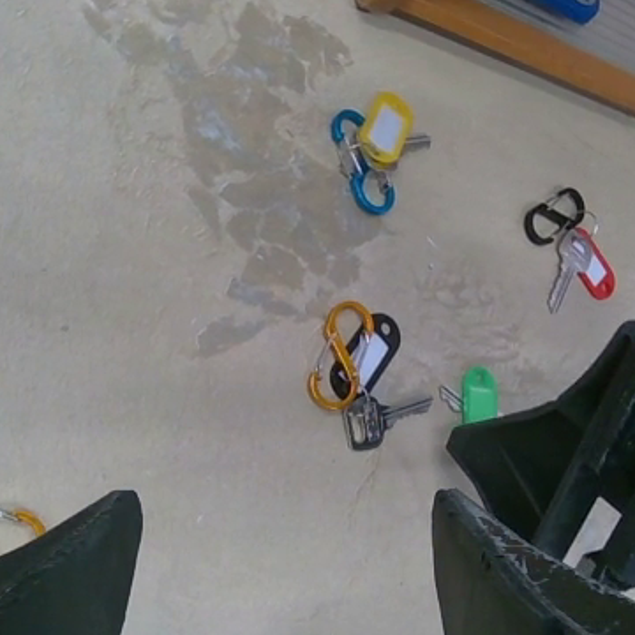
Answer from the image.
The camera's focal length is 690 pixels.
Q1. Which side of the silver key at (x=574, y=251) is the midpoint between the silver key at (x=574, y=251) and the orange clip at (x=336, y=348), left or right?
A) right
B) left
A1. B

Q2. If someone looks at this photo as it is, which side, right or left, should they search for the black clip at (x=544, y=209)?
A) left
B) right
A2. B

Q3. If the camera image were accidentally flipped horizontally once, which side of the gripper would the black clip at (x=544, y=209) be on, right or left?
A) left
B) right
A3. A

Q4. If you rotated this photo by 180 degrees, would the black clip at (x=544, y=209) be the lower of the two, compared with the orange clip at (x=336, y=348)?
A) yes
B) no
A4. A

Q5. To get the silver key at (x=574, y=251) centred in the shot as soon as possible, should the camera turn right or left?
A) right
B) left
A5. A

